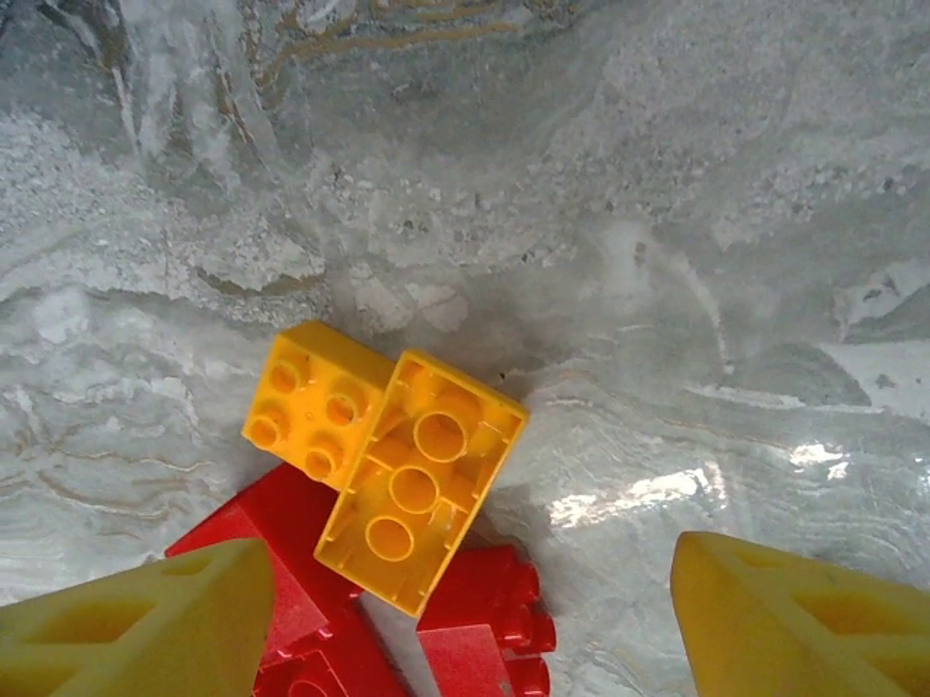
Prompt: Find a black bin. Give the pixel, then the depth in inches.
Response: Not in the image.

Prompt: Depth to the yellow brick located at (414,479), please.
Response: 5.5 inches.

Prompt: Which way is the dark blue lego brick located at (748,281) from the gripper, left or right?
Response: Dark blue lego brick not visible.

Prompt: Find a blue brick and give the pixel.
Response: Not in the image.

